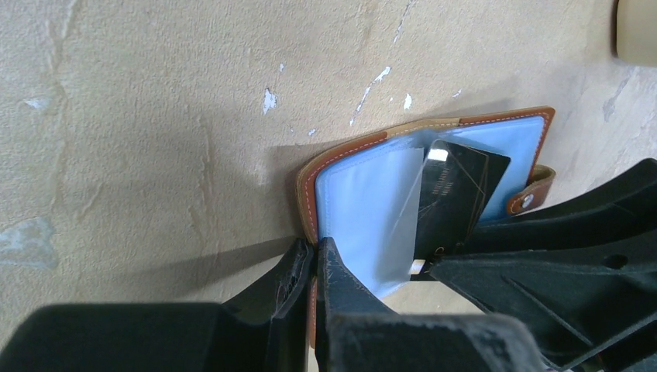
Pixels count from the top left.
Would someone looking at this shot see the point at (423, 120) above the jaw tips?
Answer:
Yes.
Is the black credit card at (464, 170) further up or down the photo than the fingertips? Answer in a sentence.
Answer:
The black credit card at (464, 170) is further up in the photo.
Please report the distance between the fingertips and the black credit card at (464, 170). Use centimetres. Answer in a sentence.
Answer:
From the fingertips, the distance to the black credit card at (464, 170) comes to 8.6 centimetres.
